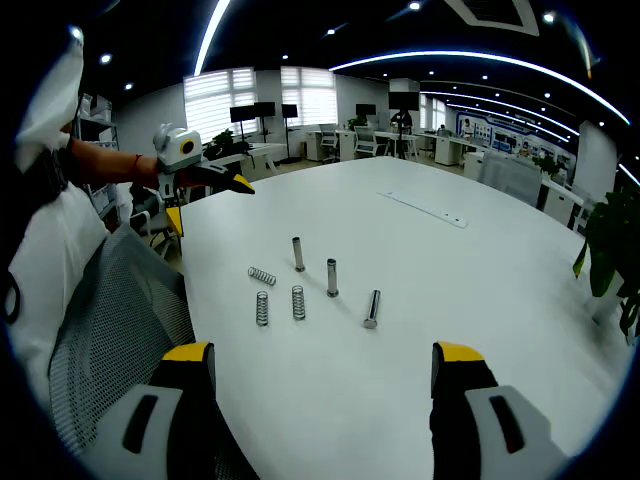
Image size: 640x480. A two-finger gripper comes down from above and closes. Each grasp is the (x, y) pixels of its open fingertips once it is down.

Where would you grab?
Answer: [[361, 308], [386, 311]]

